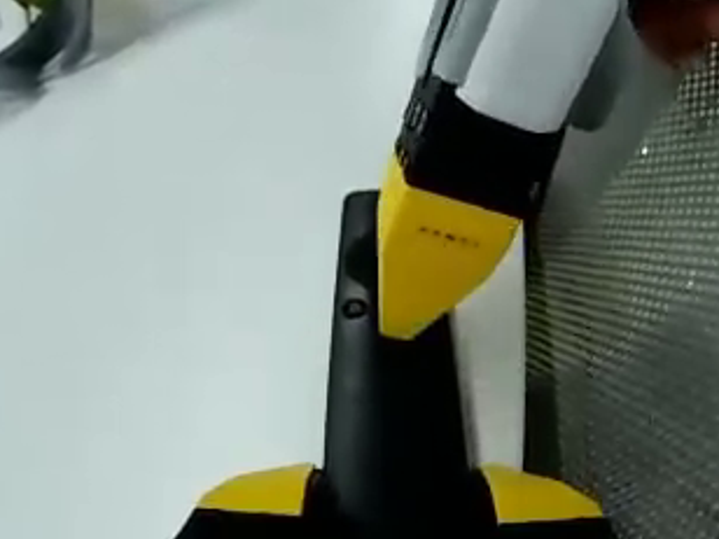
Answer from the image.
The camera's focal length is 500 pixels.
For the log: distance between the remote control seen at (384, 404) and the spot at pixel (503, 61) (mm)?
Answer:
They're about 86 mm apart.
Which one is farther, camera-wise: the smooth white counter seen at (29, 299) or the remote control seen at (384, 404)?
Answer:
My answer is the smooth white counter.
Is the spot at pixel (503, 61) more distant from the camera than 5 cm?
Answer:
yes
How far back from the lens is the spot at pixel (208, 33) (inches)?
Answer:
It's 18.1 in away.
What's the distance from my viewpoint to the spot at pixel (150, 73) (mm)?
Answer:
Approximately 387 mm.
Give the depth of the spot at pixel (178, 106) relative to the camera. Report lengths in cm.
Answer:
Roughly 32.5 cm from the viewpoint.
